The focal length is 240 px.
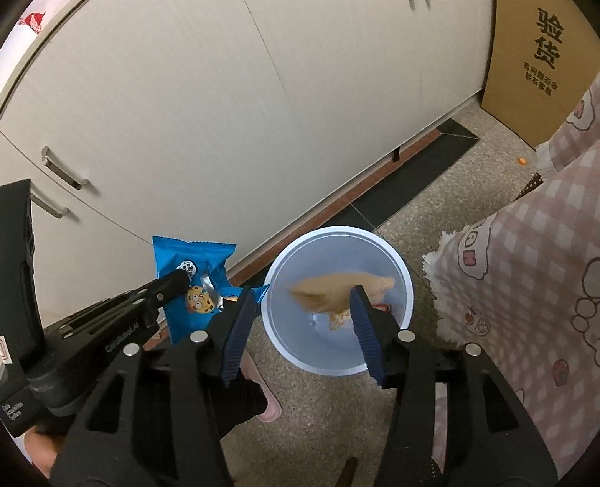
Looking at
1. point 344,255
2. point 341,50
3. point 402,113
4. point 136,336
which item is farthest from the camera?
point 402,113

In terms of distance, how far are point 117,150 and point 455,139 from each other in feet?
3.211

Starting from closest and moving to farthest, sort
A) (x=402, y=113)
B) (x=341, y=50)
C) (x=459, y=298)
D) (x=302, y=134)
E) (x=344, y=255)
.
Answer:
(x=459, y=298) < (x=341, y=50) < (x=302, y=134) < (x=344, y=255) < (x=402, y=113)

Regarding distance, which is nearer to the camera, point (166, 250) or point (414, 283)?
point (166, 250)

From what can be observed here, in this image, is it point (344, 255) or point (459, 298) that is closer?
point (459, 298)

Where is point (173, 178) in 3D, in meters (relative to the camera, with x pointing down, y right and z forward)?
(-0.106, -0.213, 0.344)

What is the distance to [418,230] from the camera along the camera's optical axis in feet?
2.011

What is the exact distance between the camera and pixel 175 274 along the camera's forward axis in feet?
0.547

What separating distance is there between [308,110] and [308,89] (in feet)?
0.149

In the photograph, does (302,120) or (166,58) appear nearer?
(166,58)

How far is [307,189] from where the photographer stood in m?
0.572

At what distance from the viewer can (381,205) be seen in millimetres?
675

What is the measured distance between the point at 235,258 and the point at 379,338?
58.4 cm

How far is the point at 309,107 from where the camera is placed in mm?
386

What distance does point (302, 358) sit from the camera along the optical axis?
35.1 centimetres

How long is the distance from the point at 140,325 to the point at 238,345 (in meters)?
0.057

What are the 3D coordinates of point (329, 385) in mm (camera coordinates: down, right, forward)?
(370, 75, 531)

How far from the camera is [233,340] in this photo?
0.267ft

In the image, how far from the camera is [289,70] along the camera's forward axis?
11.98 inches

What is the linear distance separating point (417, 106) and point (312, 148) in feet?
1.229

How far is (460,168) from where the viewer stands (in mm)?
634

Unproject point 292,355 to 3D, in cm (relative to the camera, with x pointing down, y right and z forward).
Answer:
(17.7, -1.1, 34.4)

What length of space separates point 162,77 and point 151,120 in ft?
0.211
